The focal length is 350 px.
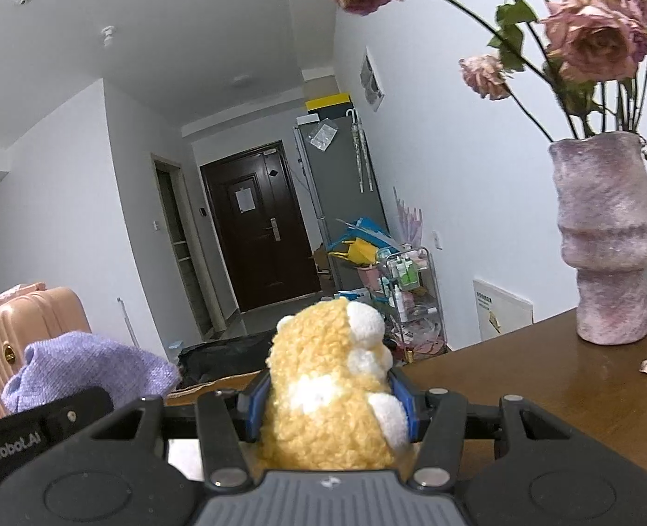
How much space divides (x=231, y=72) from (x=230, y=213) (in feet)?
6.506

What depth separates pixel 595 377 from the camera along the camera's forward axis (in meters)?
0.260

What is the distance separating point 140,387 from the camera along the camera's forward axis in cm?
16.4

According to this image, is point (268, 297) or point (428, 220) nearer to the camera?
point (428, 220)

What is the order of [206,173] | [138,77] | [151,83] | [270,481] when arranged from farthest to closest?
1. [206,173]
2. [151,83]
3. [138,77]
4. [270,481]

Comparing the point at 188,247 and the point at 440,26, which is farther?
the point at 188,247

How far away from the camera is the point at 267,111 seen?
4.273m

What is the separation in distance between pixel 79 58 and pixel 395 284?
2.838m

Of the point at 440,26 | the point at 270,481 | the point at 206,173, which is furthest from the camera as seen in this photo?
the point at 206,173

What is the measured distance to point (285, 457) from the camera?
0.301 ft

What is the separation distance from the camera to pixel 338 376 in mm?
110

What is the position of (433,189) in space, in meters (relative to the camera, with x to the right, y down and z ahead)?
(0.513, -0.349, 1.546)

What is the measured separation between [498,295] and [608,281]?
2.785 ft

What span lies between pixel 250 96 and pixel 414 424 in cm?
457.4

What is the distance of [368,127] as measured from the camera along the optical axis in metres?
2.500

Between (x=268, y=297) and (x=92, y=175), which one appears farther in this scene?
(x=268, y=297)

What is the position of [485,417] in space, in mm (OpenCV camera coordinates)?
(47, 44, 85)

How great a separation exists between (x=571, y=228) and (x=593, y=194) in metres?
0.053

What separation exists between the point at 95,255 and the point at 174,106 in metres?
2.058

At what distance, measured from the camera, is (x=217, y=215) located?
15.082ft

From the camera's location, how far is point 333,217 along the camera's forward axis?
2.873 metres

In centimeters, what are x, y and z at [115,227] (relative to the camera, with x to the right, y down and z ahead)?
(-162.9, -31.0, 237.0)

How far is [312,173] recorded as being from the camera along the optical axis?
2.836 metres
